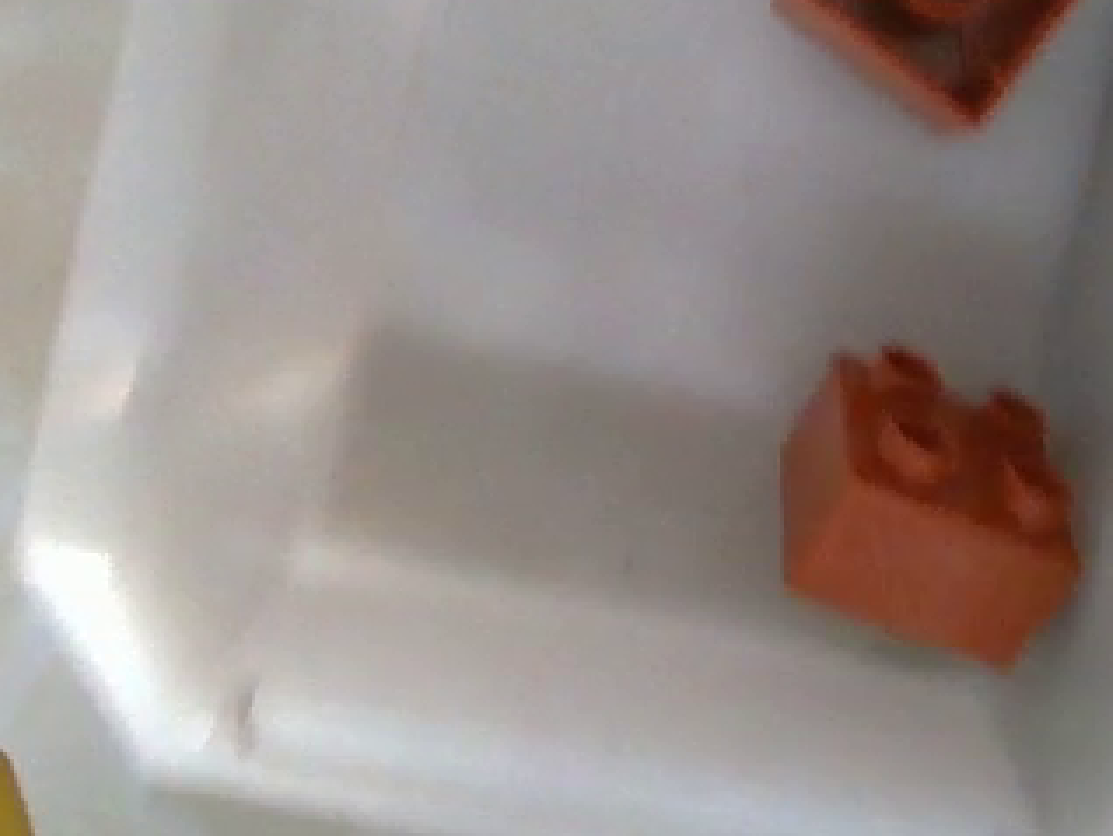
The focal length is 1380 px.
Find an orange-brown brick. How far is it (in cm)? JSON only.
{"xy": [929, 501], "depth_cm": 16.6}
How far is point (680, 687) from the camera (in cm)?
17.6
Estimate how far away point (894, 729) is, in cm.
17.7
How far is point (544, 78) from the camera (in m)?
0.197
